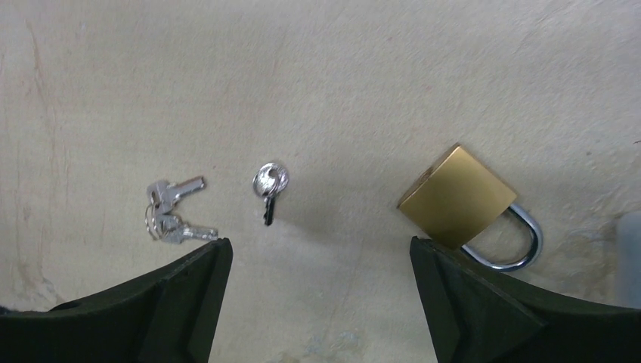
Suppose the brass padlock @ [459, 197] and the key @ [165, 193] were aligned directly in front of the lens, one behind the other. Which would hide the other, the brass padlock @ [459, 197] or the key @ [165, 193]? Answer in JSON. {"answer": "the brass padlock"}
If the photo were rotated 180 degrees, which side of the brass padlock @ [459, 197] would the key @ [165, 193] be on, right or left? Answer in JSON. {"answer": "right"}
If a grayscale depth render shows close things white and distant things black, which would be blacker, the brass padlock @ [459, 197] or the key @ [165, 193]? Answer in JSON. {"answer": "the key"}
In standard image pixel coordinates, would the check x(the brass padlock @ [459, 197]) < x(the key @ [165, 193]) pass? Answer in JSON. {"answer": "no"}
